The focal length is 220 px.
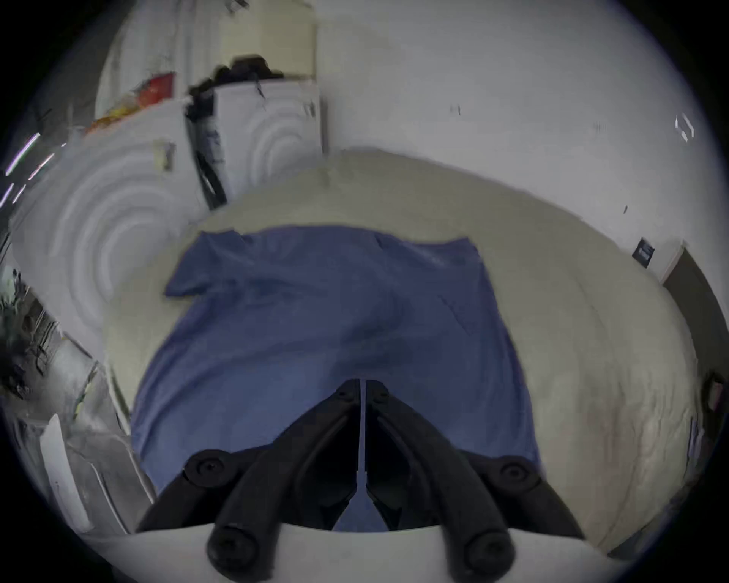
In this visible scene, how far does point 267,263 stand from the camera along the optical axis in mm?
259

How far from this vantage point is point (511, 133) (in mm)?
585

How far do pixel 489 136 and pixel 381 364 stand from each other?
39.04 inches

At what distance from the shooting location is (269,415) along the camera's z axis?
0.149m

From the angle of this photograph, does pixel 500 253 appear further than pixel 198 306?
Yes

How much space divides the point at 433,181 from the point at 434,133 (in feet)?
1.674

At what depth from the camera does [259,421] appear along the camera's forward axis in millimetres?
145

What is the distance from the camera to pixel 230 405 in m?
0.152

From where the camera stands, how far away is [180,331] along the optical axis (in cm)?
18.9

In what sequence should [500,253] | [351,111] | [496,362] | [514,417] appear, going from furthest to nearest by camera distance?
[351,111] > [500,253] > [496,362] > [514,417]

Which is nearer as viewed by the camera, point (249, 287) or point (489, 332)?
point (489, 332)

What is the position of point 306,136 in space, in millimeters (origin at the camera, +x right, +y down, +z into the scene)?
(-247, -661, 732)

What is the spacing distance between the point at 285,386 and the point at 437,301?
0.175 m

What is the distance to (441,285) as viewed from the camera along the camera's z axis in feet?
0.797

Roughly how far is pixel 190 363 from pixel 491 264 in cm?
39.6

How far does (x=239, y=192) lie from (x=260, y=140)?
19.3 centimetres

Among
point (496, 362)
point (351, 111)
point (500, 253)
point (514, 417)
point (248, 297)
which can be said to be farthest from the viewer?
point (351, 111)

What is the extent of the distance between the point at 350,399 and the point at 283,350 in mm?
122

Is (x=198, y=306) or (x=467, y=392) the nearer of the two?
(x=467, y=392)

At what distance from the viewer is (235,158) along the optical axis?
49.6 cm

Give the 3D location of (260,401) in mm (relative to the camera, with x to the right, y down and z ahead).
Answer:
(-91, 95, 157)

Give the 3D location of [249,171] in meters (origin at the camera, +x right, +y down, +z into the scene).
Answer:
(-0.377, -0.394, 0.566)

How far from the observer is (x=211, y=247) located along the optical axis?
0.269 m
